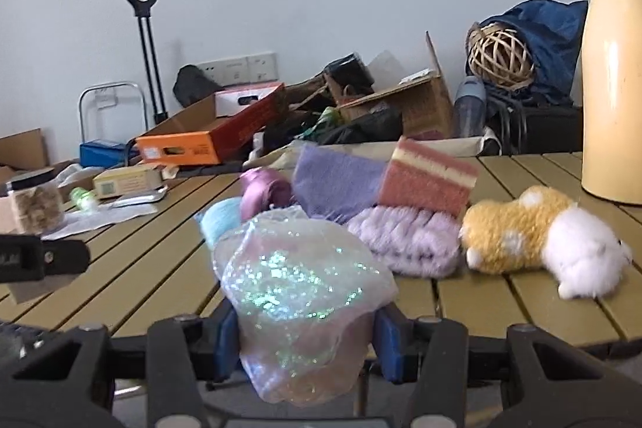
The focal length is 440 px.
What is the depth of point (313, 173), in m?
0.44
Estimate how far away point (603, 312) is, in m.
0.24
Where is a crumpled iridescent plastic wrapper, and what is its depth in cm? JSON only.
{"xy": [301, 295], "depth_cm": 11.5}
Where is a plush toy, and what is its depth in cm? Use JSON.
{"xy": [540, 243], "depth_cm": 29.4}
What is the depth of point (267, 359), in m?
0.11
